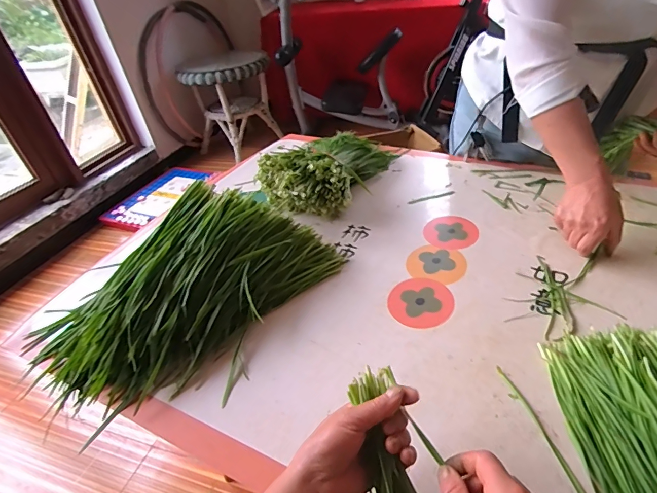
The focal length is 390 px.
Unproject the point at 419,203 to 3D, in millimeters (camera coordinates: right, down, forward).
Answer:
(182, -85, 774)

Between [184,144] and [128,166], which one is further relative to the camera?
[184,144]

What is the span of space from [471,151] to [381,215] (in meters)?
0.293

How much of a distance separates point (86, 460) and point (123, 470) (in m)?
0.128

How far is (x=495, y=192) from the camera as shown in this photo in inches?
30.61

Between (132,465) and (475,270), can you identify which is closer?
(475,270)

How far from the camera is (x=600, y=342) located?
0.445m

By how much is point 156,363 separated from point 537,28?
0.695m

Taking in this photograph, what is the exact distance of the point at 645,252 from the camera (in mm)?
588

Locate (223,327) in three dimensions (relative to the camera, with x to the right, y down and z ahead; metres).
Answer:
(-0.143, 0.112, 0.553)

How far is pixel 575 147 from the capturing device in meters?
0.574

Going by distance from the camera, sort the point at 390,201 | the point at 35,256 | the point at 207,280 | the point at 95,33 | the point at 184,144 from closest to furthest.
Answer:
the point at 207,280 → the point at 390,201 → the point at 35,256 → the point at 95,33 → the point at 184,144

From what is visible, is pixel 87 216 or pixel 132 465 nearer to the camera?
pixel 132 465

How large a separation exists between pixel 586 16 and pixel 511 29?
0.106 m

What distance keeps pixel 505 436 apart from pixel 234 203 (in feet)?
1.583

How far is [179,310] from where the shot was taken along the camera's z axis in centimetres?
54.1

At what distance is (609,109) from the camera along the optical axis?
0.684 metres

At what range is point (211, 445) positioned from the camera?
1.533 ft

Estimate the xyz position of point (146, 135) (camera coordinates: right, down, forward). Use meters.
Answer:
(-1.054, -0.649, 2.370)

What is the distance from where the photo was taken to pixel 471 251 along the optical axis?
64.8 centimetres

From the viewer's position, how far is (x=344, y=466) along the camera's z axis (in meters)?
0.336

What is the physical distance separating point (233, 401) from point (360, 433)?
209mm

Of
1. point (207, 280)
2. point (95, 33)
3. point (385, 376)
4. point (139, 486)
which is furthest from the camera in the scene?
point (95, 33)
